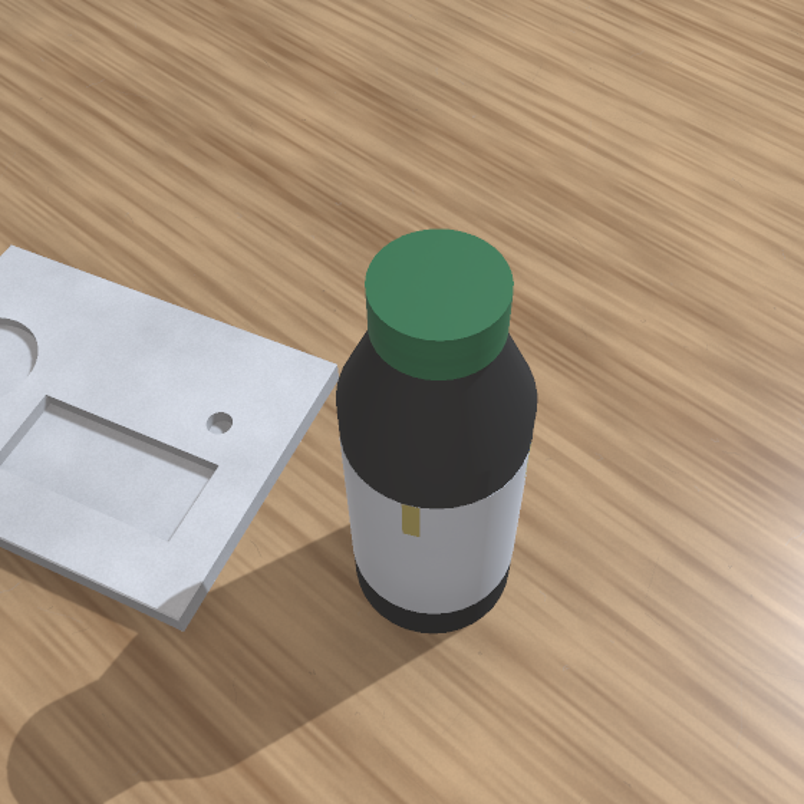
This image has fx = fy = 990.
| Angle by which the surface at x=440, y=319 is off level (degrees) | 0 degrees |
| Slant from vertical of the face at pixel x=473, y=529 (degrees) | 0 degrees |
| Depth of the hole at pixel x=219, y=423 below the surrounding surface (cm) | 0.5 cm |
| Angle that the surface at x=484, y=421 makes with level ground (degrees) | 68 degrees |
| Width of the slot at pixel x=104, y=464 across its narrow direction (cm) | 3.0 cm |
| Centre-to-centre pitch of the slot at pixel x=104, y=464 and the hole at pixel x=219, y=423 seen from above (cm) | 3.8 cm |
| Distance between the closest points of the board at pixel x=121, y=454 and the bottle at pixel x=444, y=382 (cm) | 3.4 cm |
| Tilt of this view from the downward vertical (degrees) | 35 degrees |
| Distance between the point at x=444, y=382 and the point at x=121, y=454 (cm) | 15.7 cm |
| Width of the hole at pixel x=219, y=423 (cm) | 0.9 cm |
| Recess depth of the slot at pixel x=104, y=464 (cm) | 0.5 cm |
